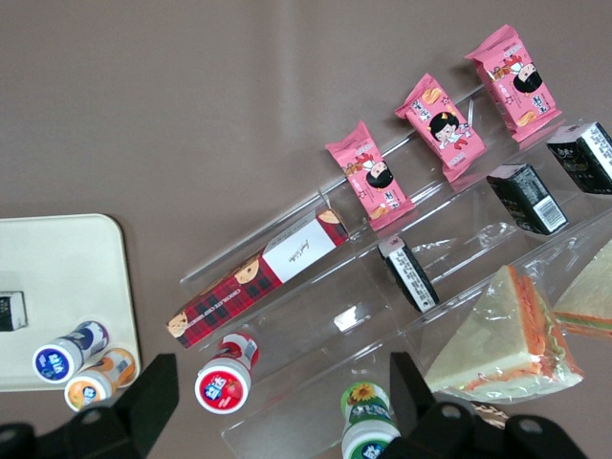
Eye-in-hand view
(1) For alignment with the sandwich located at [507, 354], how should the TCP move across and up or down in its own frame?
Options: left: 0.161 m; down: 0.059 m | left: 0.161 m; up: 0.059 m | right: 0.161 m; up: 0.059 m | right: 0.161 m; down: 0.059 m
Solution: right: 0.161 m; down: 0.059 m
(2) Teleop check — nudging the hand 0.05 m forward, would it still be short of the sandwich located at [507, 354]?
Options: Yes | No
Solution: Yes
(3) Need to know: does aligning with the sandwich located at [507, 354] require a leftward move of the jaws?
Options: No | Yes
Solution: No
